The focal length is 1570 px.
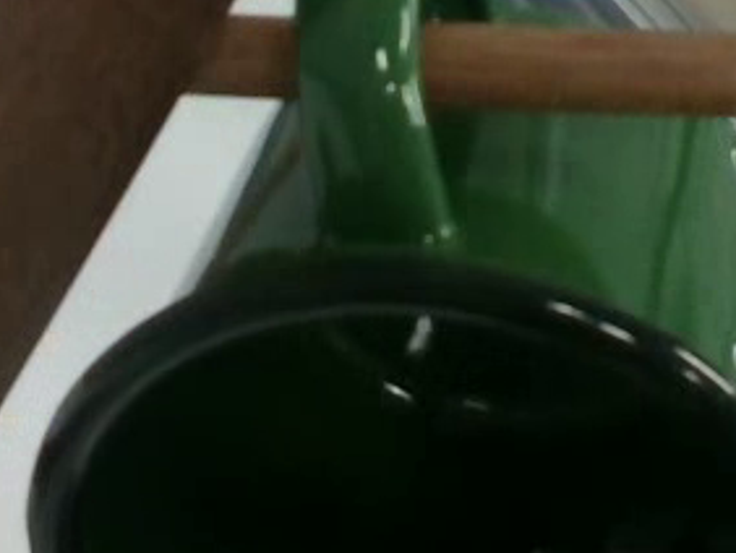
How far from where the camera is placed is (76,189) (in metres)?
0.187

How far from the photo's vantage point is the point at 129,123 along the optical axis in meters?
0.181

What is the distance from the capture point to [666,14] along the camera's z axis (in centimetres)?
92.2

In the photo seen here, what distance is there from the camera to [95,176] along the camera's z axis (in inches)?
7.34

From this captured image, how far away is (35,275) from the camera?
0.646 feet

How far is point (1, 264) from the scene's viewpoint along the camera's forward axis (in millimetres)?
195

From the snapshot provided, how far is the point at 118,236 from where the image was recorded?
1.782 feet

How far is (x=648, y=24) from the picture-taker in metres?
0.902

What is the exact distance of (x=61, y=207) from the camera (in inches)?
7.45
